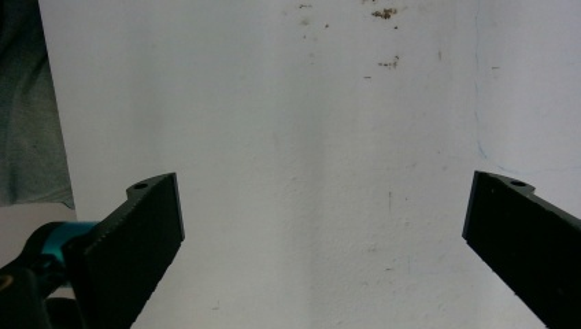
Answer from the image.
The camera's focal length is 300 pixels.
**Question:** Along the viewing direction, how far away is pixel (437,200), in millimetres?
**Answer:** ~220 mm

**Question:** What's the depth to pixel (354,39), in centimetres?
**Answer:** ~20.6 cm

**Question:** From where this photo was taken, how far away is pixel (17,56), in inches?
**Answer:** ~11.0 in

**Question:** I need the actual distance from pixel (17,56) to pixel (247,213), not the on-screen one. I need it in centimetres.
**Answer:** ~27.0 cm

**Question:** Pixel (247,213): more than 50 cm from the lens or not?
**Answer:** no

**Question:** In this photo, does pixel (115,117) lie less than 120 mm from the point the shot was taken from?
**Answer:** no

